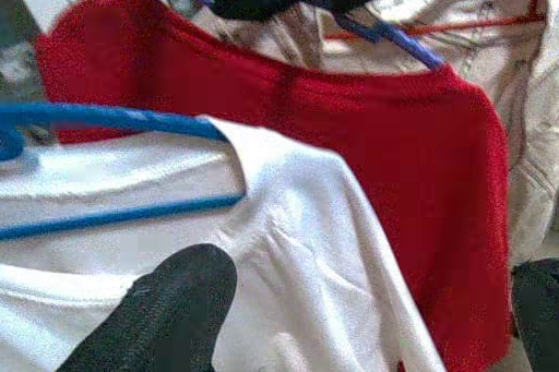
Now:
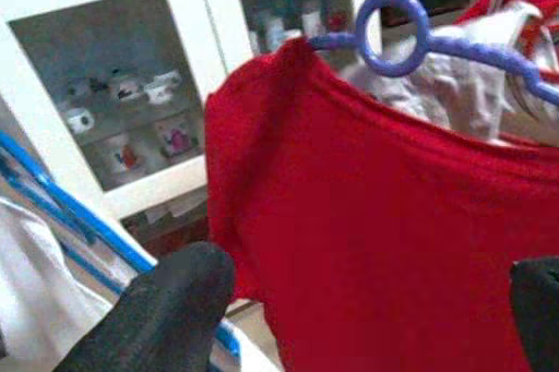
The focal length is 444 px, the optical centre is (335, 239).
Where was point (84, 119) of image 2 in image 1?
out of view
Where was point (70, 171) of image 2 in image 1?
out of view
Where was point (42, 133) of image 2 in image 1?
out of view
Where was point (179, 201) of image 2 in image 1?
hidden
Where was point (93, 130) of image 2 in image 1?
out of view
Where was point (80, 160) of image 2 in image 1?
out of view
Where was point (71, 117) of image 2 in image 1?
out of view
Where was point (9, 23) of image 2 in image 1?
out of view
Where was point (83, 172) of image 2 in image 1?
out of view
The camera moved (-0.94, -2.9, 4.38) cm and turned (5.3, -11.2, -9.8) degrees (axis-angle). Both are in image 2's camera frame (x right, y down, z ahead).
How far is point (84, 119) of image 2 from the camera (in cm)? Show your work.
Same point in image 1: out of view, so can't triangulate
Depth by eye ≈ 80.5 cm
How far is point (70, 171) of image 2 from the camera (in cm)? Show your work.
Same point in image 1: out of view, so can't triangulate
Depth by eye ≈ 78.1 cm
